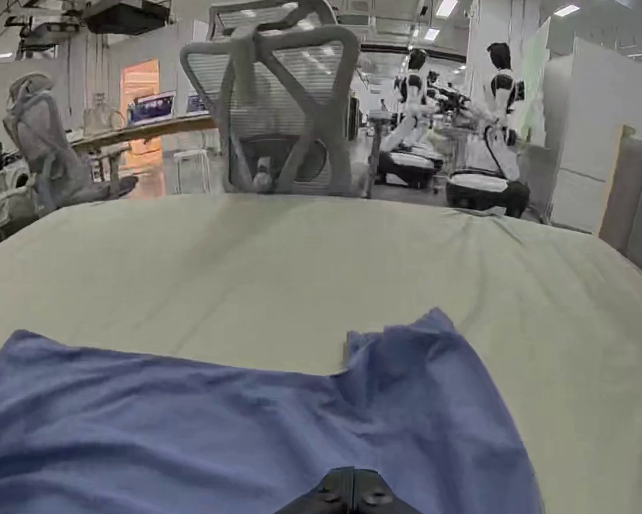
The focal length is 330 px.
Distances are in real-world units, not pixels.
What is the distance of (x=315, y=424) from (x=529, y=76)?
12.902 feet

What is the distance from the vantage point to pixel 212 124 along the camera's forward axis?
1721 mm

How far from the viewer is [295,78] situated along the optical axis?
80.4 centimetres

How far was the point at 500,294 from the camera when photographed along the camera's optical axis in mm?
446

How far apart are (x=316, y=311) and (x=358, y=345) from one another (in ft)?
0.35

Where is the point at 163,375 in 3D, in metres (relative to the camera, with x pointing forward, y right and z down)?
(0.287, -0.155, 0.107)

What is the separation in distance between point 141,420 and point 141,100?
235.1 centimetres

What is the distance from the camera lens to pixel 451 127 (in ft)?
10.41

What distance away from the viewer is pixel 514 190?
240.5 centimetres

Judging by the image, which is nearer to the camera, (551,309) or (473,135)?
(551,309)

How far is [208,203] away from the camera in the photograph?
91.7 centimetres

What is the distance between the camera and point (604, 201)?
78.2 centimetres

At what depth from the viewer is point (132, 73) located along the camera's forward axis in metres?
5.97

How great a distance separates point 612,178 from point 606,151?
215.7cm

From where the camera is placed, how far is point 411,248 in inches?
23.52

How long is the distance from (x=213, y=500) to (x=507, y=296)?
0.46 metres

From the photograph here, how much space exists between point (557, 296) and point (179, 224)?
781 mm

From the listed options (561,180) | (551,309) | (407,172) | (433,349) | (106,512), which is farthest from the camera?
(407,172)

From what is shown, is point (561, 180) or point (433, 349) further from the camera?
point (561, 180)

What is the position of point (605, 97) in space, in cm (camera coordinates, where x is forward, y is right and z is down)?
(191.8, 226.0, -150.5)

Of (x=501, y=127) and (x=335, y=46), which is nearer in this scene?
(x=335, y=46)

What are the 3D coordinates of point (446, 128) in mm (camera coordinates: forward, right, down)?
(3249, 1269, -1414)

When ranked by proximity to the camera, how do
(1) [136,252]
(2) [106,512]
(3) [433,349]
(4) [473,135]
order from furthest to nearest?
(4) [473,135] → (1) [136,252] → (3) [433,349] → (2) [106,512]
